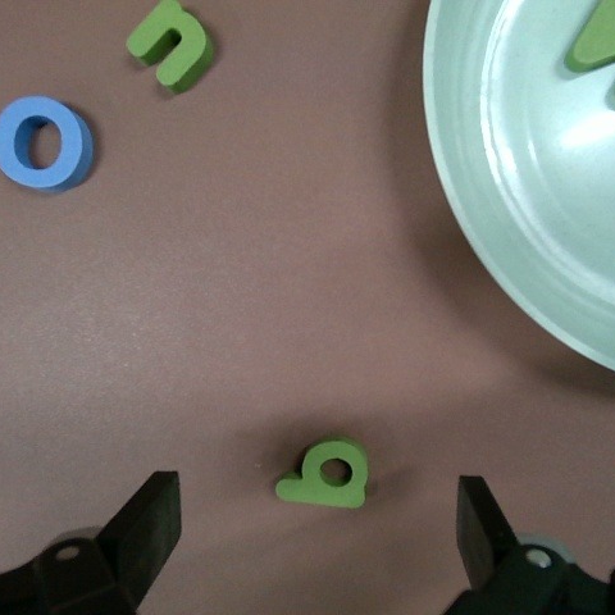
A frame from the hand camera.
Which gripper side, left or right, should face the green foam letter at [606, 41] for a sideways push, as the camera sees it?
right
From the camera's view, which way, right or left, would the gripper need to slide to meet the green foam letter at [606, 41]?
right
